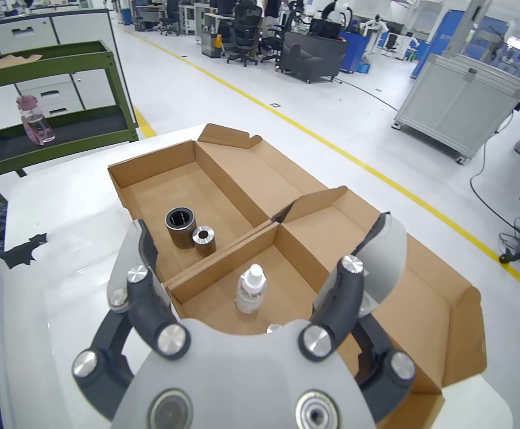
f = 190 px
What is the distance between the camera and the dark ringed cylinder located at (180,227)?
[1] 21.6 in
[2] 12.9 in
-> [2] 12.9 in
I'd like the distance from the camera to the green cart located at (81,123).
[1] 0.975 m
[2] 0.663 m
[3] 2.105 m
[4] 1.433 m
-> [1] 0.975 m
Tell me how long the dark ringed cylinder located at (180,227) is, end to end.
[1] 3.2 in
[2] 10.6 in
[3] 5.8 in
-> [1] 3.2 in
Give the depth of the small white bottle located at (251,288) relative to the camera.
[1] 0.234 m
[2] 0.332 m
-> [1] 0.234 m
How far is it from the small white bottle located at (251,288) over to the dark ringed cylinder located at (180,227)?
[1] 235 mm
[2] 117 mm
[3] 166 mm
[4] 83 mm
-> [3] 166 mm
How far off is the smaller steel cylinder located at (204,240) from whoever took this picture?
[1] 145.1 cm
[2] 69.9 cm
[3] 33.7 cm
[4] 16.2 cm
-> [3] 33.7 cm
